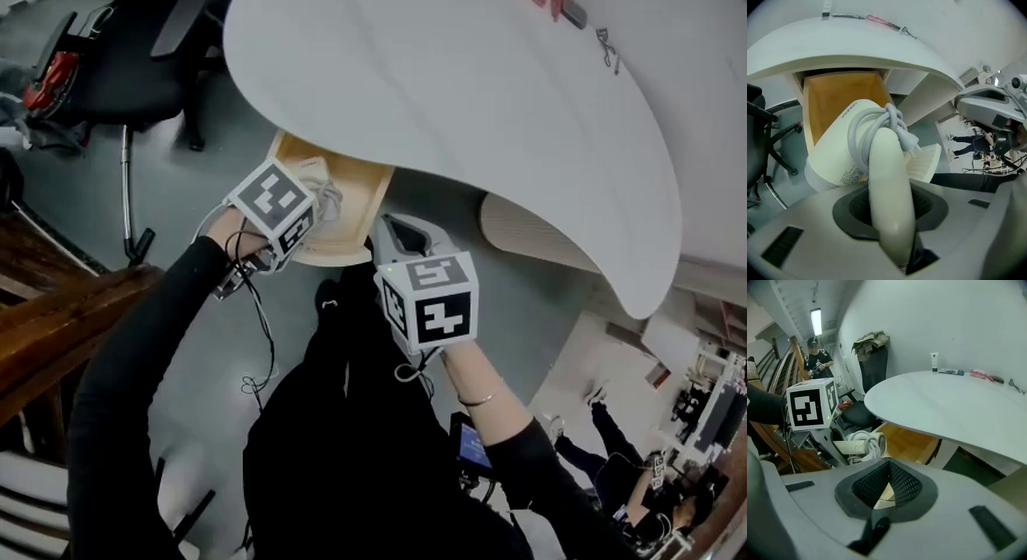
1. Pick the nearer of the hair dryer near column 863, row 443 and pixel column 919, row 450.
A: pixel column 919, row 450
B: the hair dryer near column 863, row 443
B
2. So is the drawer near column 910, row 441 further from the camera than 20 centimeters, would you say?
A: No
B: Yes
B
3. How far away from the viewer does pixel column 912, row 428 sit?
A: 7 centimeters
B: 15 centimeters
B
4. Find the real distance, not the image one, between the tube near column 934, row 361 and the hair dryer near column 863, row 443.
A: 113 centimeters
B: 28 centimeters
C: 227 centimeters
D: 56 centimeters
D
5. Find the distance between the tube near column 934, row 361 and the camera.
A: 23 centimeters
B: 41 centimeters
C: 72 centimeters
B
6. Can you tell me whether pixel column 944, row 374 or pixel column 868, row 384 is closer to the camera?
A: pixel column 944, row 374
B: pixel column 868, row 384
A
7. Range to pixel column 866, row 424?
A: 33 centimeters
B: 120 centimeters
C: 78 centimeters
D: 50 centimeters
C
